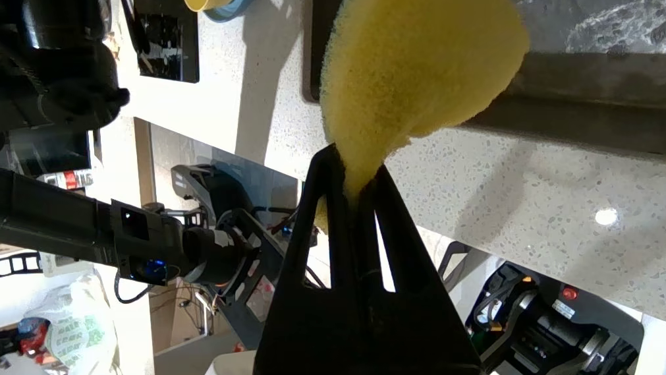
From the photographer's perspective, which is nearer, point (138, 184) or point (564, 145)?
point (564, 145)

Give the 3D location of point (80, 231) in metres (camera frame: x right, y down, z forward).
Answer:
(-0.288, 0.050, 0.463)

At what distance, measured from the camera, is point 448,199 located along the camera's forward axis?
37.6 cm

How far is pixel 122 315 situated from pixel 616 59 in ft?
5.314

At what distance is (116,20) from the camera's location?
101.8cm

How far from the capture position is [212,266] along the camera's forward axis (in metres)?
0.626

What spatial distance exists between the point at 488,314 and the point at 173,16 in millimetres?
1003

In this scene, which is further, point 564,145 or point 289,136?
point 289,136

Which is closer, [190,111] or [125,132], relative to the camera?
[190,111]

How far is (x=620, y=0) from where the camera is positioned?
454 millimetres

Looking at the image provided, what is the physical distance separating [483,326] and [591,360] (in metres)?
0.236

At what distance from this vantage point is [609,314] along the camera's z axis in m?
0.840

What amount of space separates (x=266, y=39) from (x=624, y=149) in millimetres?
427

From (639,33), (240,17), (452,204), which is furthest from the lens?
(240,17)

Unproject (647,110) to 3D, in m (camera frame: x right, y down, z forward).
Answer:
(0.305, -0.075, 0.426)

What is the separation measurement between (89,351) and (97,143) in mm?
889

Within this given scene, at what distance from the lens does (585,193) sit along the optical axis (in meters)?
0.292

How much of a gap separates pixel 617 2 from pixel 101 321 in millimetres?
1869

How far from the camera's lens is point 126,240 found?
1.668 ft

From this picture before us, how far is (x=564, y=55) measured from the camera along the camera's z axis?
496 millimetres

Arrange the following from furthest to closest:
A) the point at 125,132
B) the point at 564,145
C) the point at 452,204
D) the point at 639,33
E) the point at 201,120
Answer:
the point at 125,132, the point at 201,120, the point at 639,33, the point at 452,204, the point at 564,145

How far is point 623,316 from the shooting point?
81.8 centimetres

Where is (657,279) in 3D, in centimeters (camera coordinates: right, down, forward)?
(19.9, 5.7, 27.1)
